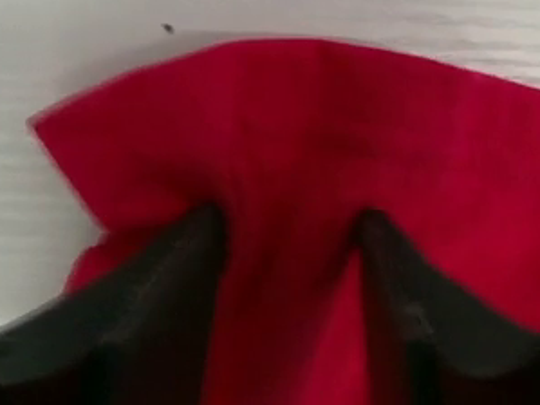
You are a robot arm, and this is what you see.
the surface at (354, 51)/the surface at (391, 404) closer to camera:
The surface at (391, 404).
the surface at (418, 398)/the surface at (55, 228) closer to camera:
The surface at (418, 398).
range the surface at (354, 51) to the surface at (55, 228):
7.2 cm.
